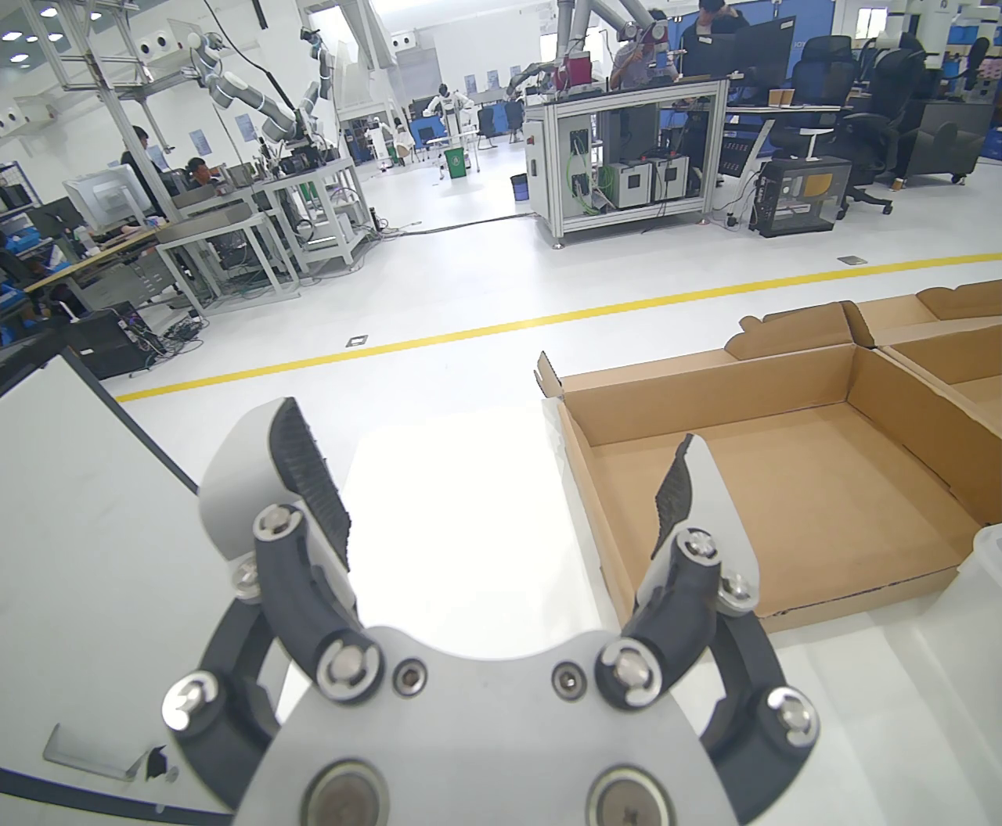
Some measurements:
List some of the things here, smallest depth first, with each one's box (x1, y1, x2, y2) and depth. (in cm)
1. open cardboard box: [537, 303, 1002, 630]; 31.7 cm
2. computer monitor: [733, 16, 795, 90]; 208.6 cm
3. black computer tower: [749, 156, 852, 238]; 234.6 cm
4. computer monitor: [681, 34, 736, 79]; 238.2 cm
5. black computer tower: [59, 302, 155, 379]; 241.8 cm
6. black office chair: [769, 35, 856, 156]; 249.4 cm
7. computer monitor: [64, 164, 152, 232]; 281.9 cm
8. blue bin: [510, 174, 529, 202]; 398.9 cm
9. green trash bin: [444, 147, 467, 179]; 558.6 cm
10. black office chair: [477, 106, 498, 150]; 586.2 cm

